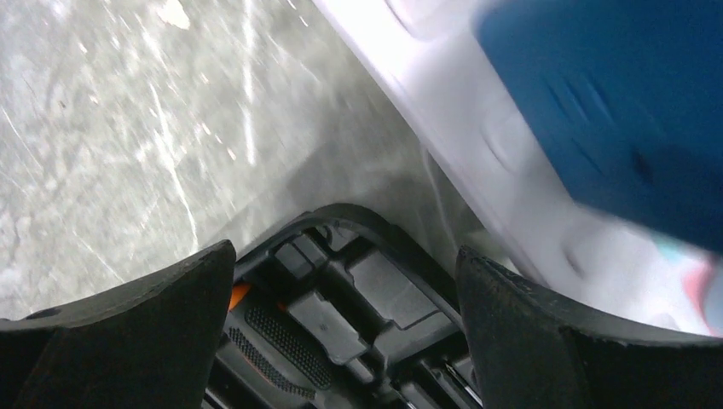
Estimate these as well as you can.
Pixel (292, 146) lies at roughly 16.5cm from the camera.
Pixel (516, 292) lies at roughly 9.4cm from the camera.
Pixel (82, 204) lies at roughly 20.3cm from the camera.
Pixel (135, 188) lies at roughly 19.2cm from the camera.
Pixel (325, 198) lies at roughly 17.1cm from the camera.
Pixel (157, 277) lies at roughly 10.1cm from the camera.
